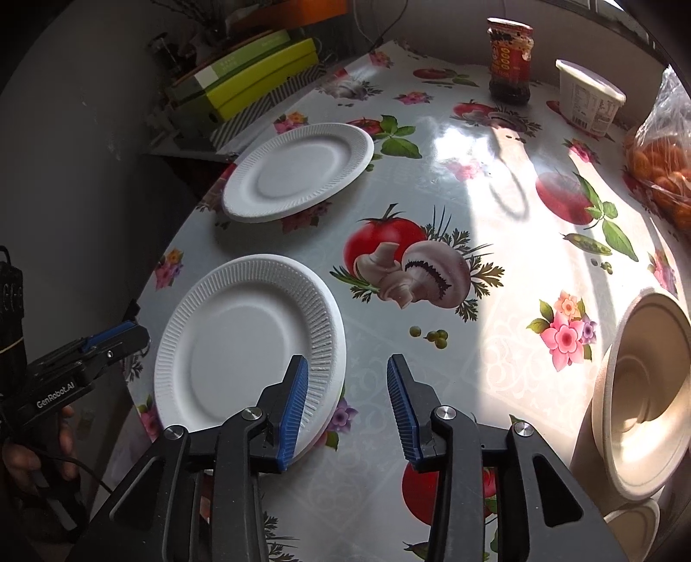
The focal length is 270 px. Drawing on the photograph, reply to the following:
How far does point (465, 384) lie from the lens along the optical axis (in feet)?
0.470

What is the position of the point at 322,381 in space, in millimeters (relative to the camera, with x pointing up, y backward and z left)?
(-54, -158, 14)

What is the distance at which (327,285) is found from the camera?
0.655 ft

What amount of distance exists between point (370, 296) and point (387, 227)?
6.2 cm

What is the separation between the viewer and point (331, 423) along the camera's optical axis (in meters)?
0.155

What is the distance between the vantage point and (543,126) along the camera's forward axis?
221mm

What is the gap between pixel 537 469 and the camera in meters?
0.046

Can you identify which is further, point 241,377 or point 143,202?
point 143,202

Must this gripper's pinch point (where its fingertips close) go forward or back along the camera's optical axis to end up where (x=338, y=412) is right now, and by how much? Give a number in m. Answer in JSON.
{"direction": "forward", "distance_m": 0.028}

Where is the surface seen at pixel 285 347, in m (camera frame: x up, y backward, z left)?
(-0.039, -0.186, 0.043)

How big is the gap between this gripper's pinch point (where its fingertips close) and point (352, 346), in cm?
4.5

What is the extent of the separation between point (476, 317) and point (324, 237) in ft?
0.446

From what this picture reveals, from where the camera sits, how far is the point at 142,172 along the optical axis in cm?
70.7

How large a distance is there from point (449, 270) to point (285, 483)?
0.614 ft

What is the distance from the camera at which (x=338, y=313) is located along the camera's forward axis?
0.573 ft

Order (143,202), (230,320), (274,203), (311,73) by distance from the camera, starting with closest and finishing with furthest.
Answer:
1. (230,320)
2. (274,203)
3. (311,73)
4. (143,202)

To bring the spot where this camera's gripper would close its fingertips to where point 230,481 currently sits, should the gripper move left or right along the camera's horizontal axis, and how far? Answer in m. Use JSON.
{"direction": "left", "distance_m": 0.028}

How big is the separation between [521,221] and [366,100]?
300mm

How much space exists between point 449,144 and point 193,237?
0.313m

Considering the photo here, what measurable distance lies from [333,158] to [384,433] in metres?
0.261

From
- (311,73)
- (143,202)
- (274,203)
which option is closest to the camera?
(274,203)

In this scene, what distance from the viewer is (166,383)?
187mm

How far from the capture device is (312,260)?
21.4cm

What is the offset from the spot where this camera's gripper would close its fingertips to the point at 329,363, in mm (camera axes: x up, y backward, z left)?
(-7, -32, 11)

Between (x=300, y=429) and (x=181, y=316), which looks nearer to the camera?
(x=300, y=429)

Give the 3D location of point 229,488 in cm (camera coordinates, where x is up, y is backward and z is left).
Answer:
(-4.5, -4.5, 2.7)

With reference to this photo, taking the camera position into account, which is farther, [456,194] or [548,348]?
[456,194]
